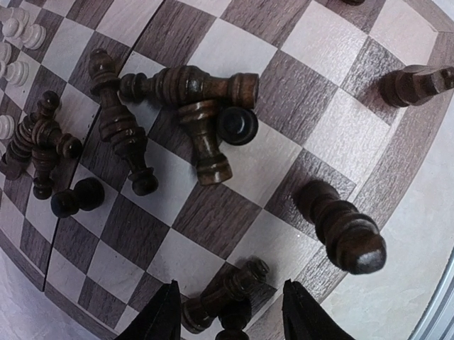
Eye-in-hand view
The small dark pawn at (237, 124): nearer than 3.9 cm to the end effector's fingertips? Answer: No
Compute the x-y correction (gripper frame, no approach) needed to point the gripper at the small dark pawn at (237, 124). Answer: 0.2 cm right; 6.6 cm up
